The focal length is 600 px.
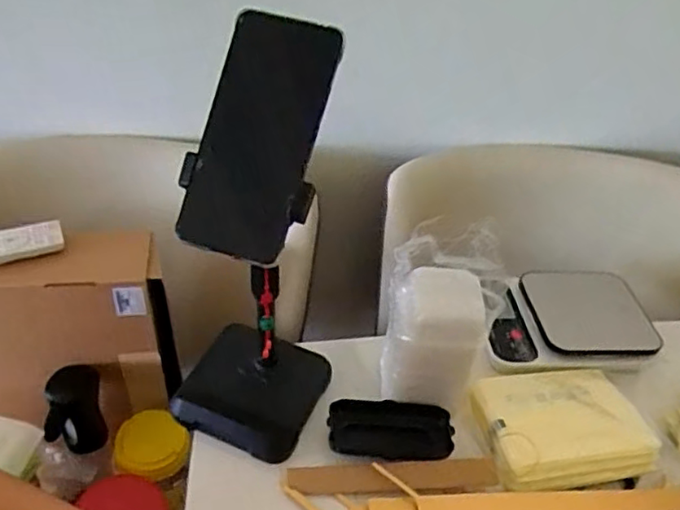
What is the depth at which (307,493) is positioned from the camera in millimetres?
501

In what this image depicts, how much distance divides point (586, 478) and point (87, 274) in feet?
1.652

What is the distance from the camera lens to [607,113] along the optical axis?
76.7cm

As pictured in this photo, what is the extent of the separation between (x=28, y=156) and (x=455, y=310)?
21.31 inches

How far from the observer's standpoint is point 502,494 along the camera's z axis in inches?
19.76

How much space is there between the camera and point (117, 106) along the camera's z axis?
2.508 feet

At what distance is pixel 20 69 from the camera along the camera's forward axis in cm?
73.2

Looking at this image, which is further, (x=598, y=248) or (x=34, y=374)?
(x=598, y=248)

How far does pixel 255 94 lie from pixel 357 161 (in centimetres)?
32.3

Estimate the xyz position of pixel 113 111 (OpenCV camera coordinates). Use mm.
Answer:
(-294, -184, 781)

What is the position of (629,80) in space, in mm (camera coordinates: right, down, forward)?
(330, -197, 731)

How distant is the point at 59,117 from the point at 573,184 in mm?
680

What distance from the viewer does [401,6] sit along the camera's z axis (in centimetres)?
48.5

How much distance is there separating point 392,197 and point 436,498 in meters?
0.382

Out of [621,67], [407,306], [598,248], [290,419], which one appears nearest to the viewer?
[407,306]

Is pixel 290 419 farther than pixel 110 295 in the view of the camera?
No

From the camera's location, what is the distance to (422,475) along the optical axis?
0.509 meters

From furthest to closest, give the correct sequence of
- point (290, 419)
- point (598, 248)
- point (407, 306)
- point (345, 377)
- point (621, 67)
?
point (598, 248)
point (621, 67)
point (345, 377)
point (290, 419)
point (407, 306)

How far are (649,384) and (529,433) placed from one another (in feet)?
0.531

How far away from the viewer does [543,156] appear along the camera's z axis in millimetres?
777

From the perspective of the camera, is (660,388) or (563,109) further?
(563,109)

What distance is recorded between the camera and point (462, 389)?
543 mm

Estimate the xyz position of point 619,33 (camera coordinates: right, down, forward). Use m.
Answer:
(0.291, -0.229, 0.673)
